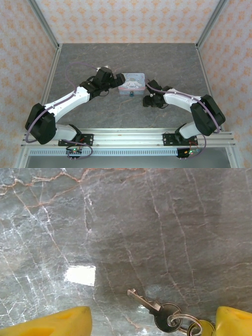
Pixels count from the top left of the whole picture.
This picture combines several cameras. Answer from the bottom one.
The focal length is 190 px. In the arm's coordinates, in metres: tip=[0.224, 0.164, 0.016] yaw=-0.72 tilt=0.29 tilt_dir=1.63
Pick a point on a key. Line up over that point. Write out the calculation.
Key: pixel (146, 301)
Spot straight below the gripper: (155, 310)
Offset right in the picture ≈ -0.005 m
Offset up in the picture ≈ 0.005 m
Picture right, in the arm's axes = (cos(yaw), sin(yaw)) = (cos(-0.72), sin(-0.72)) = (0.752, -0.659)
Picture up, in the arm's axes = (-sin(yaw), cos(yaw)) = (0.659, 0.752)
Move = offset right × picture right + offset up × picture up = -0.005 × (0.752, -0.659) + 0.005 × (0.659, 0.752) = (0.000, 0.007) m
New position = tip + move = (0.224, 0.164) + (0.000, 0.007) = (0.224, 0.171) m
Length of the move = √(0.000² + 0.007²) = 0.007 m
Lined up before moving (within 0.02 m)? 0.007 < 0.02, so yes
